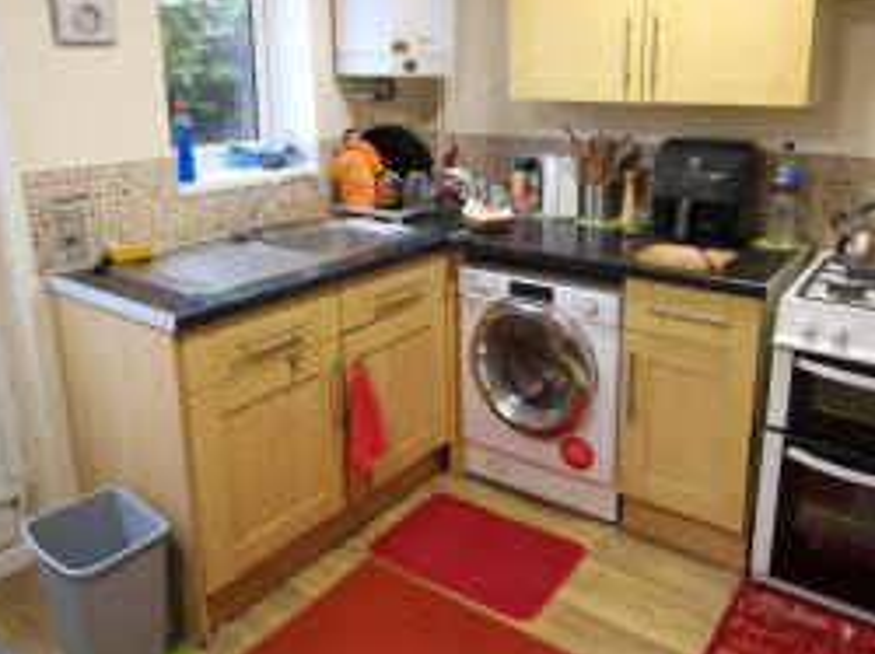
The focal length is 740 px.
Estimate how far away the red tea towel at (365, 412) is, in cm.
217.6
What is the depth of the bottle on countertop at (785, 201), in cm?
239.1
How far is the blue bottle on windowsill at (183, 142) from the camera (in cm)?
238.5
